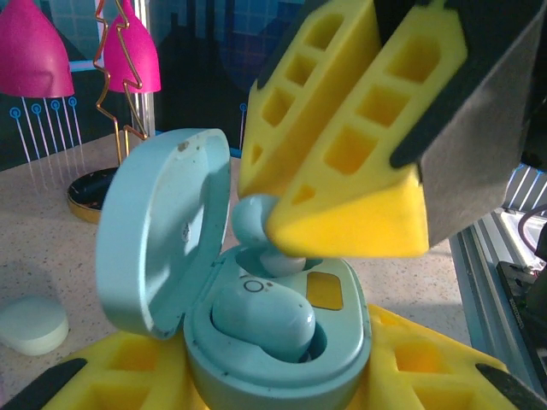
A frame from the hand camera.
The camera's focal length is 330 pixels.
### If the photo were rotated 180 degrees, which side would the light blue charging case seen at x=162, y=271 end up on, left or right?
right

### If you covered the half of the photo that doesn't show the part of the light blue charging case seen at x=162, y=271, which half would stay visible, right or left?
left

